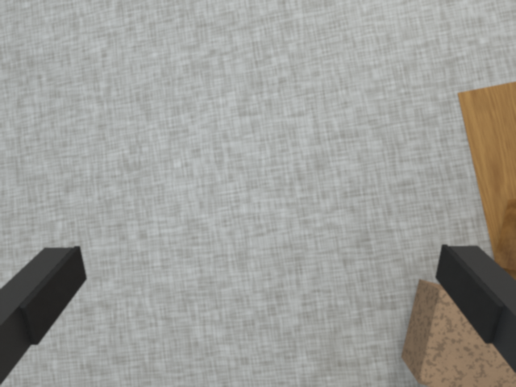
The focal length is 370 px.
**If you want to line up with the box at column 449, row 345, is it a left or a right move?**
Right.

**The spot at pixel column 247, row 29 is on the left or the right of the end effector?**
Left.

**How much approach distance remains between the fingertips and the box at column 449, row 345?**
0.083m.

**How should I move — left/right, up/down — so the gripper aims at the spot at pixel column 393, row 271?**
Right by 0.102m / down by 0.100m.

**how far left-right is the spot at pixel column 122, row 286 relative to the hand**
Left by 0.116m.

